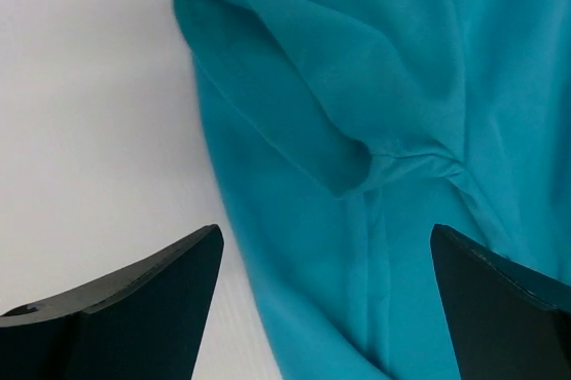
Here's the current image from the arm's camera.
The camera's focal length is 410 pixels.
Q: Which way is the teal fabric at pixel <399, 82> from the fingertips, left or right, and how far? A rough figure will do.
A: Close to 4 cm right.
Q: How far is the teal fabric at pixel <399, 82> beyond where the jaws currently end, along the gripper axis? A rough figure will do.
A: I'd say 9 cm.
